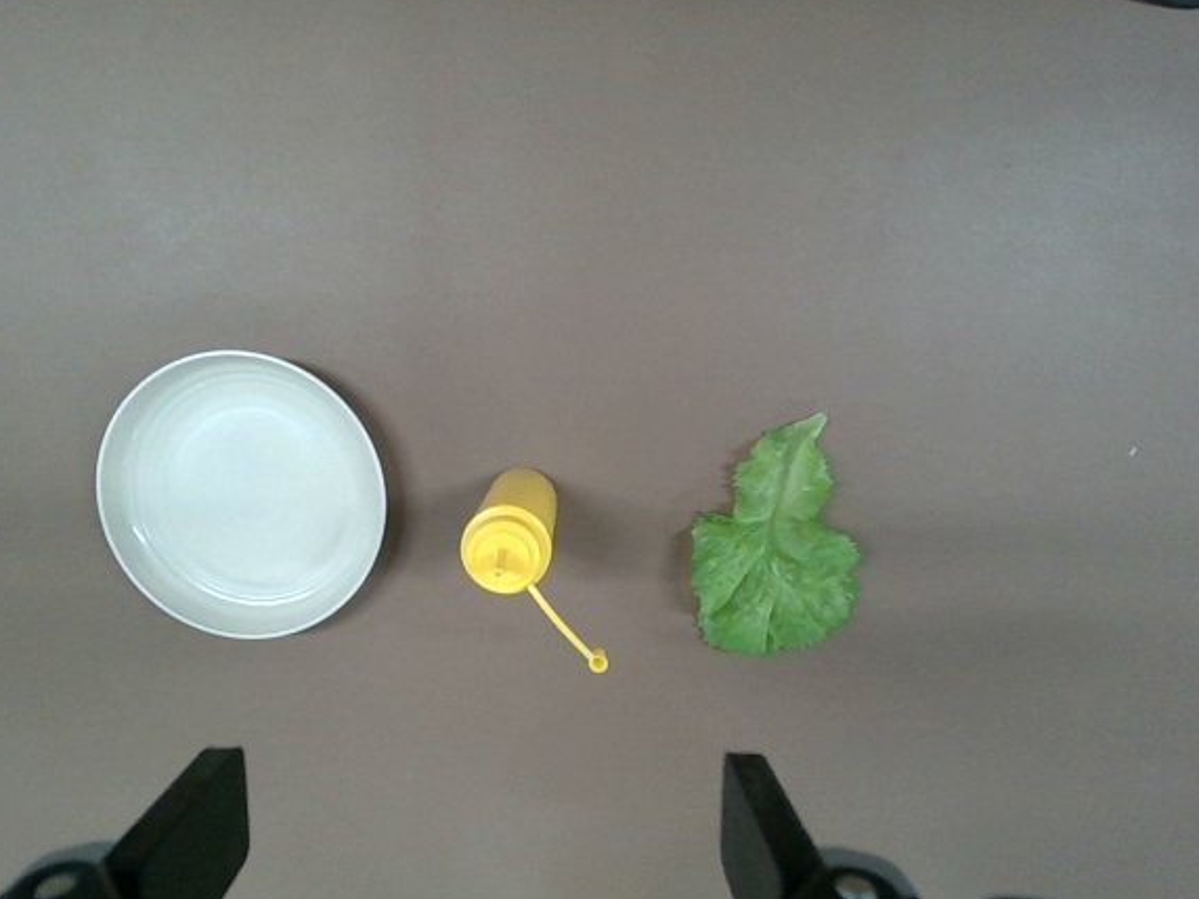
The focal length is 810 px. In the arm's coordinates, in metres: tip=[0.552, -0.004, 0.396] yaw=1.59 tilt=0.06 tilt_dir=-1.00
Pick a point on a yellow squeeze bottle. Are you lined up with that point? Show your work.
Yellow squeeze bottle: pixel (510, 531)
Where the gripper would land: (554, 482)
Gap right in the image ~ -0.018 m
Gap up in the image ~ -0.005 m
Image right, in the arm's axes = (cos(yaw), sin(yaw)) = (cos(1.59), sin(1.59)) = (-0.019, 1.000)
Image up, in the arm's axes = (-sin(yaw), cos(yaw)) = (-1.000, -0.019)
Move = gap right * image right + gap up * image up = -0.018 * (-0.019, 1.000) + (-0.005) * (-1.000, -0.019) = (0.005, -0.018) m
Target = tip + move = (0.552, -0.004) + (0.005, -0.018) = (0.557, -0.022) m
Distance to move = sqrt(0.005**2 + (-0.018)**2) = 0.019 m
Lined up (within 0.02 m)? 0.019 < 0.02, so yes
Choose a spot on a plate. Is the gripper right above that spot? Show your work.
Plate: pixel (240, 472)
Where the gripper would land: (554, 482)
Gap right in the image ~ -0.218 m
Gap up in the image ~ 0.006 m
Image right, in the arm's axes = (cos(yaw), sin(yaw)) = (cos(1.59), sin(1.59)) = (-0.019, 1.000)
Image up, in the arm's axes = (-sin(yaw), cos(yaw)) = (-1.000, -0.019)
Move = gap right * image right + gap up * image up = -0.218 * (-0.019, 1.000) + 0.006 * (-1.000, -0.019) = (-0.002, -0.218) m
Target = tip + move = (0.552, -0.004) + (-0.002, -0.218) = (0.550, -0.222) m
Distance to move = sqrt((-0.002)**2 + (-0.218)**2) = 0.218 m
Lined up (within 0.02 m)? 0.218 >= 0.02, so no
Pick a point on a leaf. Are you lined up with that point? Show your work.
Leaf: pixel (772, 577)
Where the gripper would land: (554, 482)
Gap right in the image ~ 0.146 m
Gap up in the image ~ -0.065 m
Image right, in the arm's axes = (cos(yaw), sin(yaw)) = (cos(1.59), sin(1.59)) = (-0.019, 1.000)
Image up, in the arm's axes = (-sin(yaw), cos(yaw)) = (-1.000, -0.019)
Move = gap right * image right + gap up * image up = 0.146 * (-0.019, 1.000) + (-0.065) * (-1.000, -0.019) = (0.062, 0.147) m
Target = tip + move = (0.552, -0.004) + (0.062, 0.147) = (0.614, 0.143) m
Distance to move = sqrt(0.062**2 + 0.147**2) = 0.160 m
Lined up (within 0.02 m)? 0.160 >= 0.02, so no
